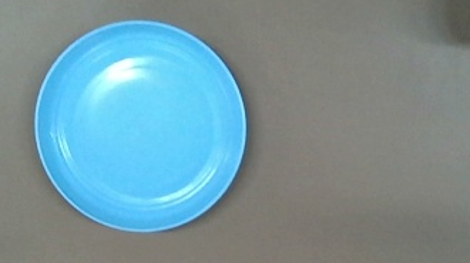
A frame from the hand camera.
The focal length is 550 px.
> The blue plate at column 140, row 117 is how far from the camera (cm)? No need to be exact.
53 centimetres
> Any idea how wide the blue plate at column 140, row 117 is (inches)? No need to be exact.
8 inches
